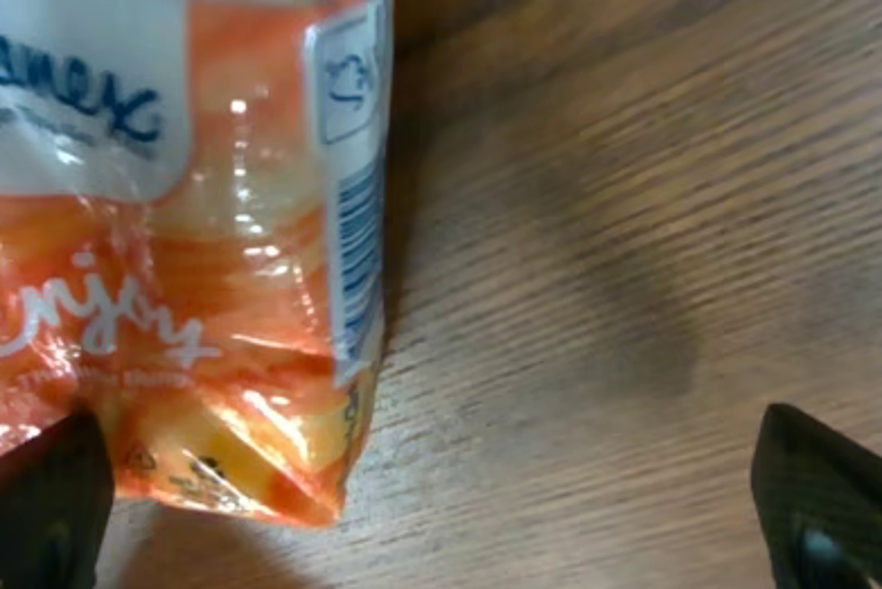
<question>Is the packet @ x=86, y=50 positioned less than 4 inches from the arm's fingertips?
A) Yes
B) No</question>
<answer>A</answer>
